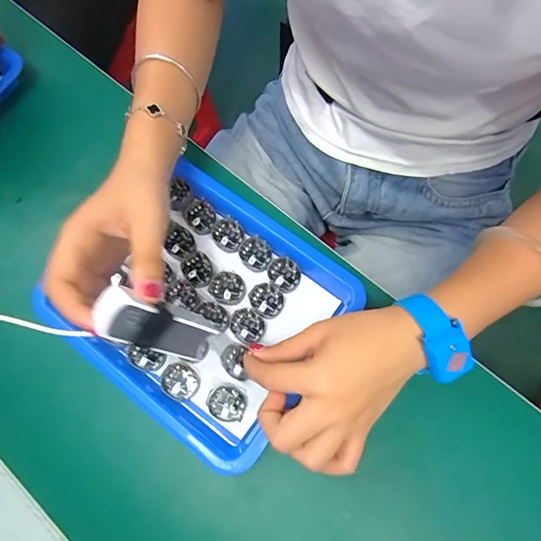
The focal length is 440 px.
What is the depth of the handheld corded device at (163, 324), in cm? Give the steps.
Endpoints: (95, 301), (203, 351)
True span ~ 7.4 cm
Span in pixels = sqrt((203 - 95)**2 + (351 - 301)**2) = 119 px
Distance = focal length * true span / span in pixels = 440 * 7.4 / 119 = 27.4 cm
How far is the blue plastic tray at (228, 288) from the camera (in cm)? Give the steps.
Endpoints: (279, 222), (147, 413)
True span ~ 18.8 cm
Span in pixels = sqrt((279 - 147)**2 + (413 - 222)**2) = 232 px
Distance = focal length * true span / span in pixels = 440 * 18.8 / 232 = 35.7 cm
